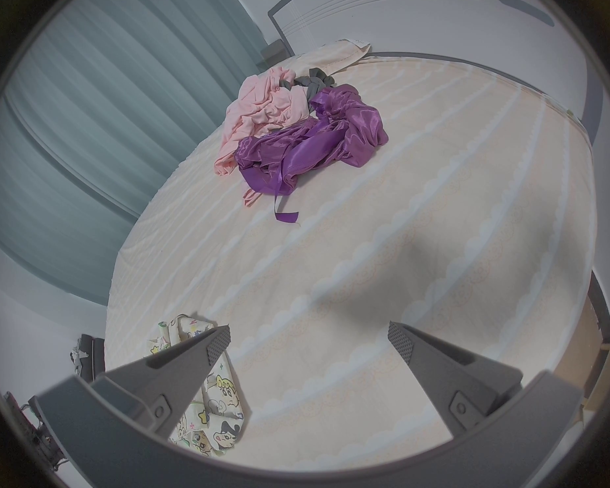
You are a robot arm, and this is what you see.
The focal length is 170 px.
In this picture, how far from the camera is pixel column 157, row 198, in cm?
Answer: 77.6 centimetres, roughly.
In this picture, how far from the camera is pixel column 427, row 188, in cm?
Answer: 16.7 centimetres, roughly.
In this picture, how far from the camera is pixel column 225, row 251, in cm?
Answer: 26.7 centimetres, roughly.
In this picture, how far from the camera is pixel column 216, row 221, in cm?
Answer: 31.9 centimetres, roughly.
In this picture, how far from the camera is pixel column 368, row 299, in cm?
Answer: 15.0 centimetres, roughly.
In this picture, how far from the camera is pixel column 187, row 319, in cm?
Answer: 21.3 centimetres, roughly.
